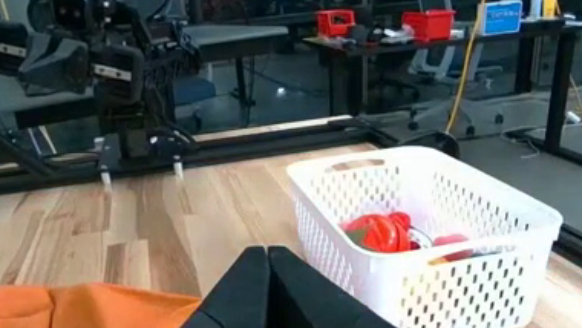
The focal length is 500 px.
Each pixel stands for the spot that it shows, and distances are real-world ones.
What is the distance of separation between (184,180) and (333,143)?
0.251 metres

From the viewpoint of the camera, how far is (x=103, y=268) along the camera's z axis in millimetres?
467

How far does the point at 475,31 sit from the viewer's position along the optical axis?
97.59 inches

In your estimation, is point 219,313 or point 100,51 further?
point 100,51

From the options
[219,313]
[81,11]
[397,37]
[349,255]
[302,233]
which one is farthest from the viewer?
[397,37]

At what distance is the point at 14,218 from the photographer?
592mm

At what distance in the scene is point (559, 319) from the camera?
0.384 m

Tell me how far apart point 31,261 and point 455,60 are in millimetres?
3613

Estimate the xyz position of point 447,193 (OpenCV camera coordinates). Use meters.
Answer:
(0.139, 0.027, 0.471)

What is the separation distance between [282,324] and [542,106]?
4.608 metres

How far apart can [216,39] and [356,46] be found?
1.317 meters

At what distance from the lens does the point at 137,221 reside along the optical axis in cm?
57.0

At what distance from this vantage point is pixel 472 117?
3984mm

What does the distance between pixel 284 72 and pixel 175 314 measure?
11.501 feet

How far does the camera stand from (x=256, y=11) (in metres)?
3.557

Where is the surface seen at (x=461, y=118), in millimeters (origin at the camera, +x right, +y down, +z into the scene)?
(1255, -333, 3935)

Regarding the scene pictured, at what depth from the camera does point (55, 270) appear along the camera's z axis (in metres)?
0.466

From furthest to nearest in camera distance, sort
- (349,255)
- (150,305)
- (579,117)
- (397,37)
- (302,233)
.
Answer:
1. (579,117)
2. (397,37)
3. (302,233)
4. (150,305)
5. (349,255)

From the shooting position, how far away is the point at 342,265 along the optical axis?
14.10 inches

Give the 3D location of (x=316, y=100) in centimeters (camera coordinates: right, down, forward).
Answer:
(17.8, -48.0, 387.8)

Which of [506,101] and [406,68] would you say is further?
[506,101]

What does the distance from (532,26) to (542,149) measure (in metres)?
1.110

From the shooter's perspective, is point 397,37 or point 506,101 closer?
point 397,37
